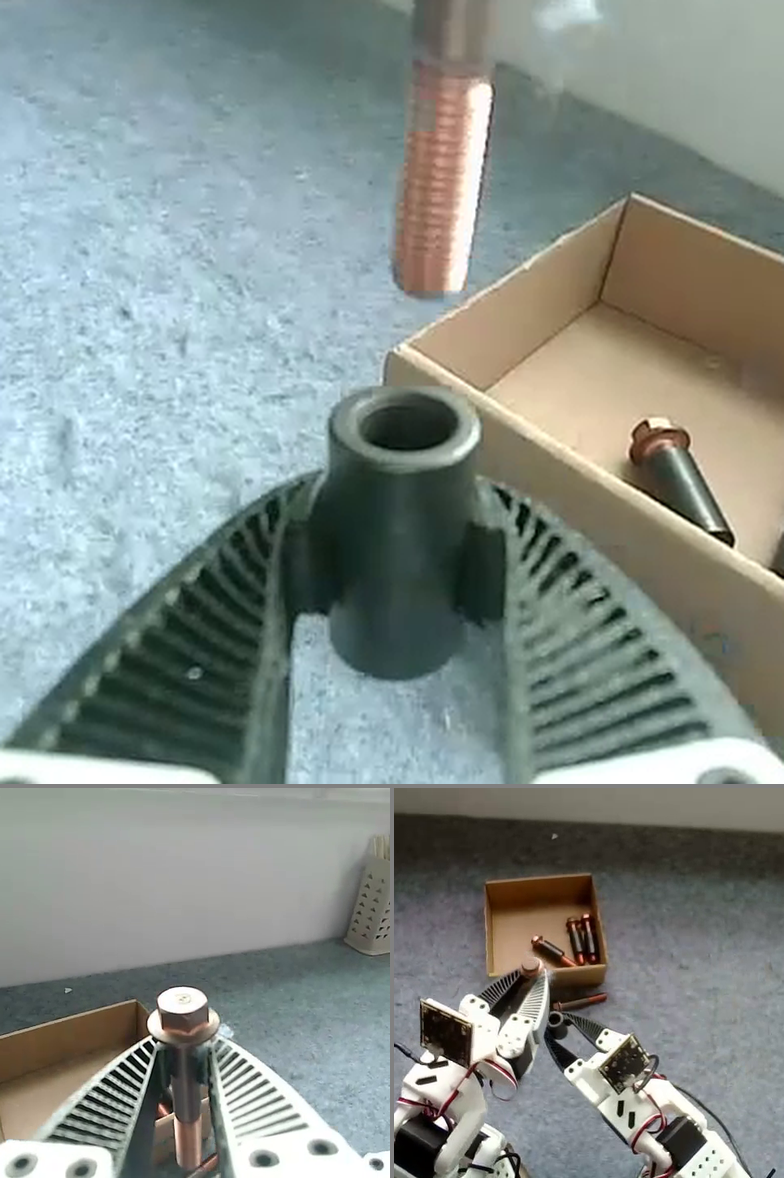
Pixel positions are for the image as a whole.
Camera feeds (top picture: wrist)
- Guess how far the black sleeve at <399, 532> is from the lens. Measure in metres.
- It's about 0.107 metres away.
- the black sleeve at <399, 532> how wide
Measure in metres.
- 0.026 metres wide.
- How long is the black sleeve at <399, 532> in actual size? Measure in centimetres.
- Roughly 3.8 centimetres at its longest.
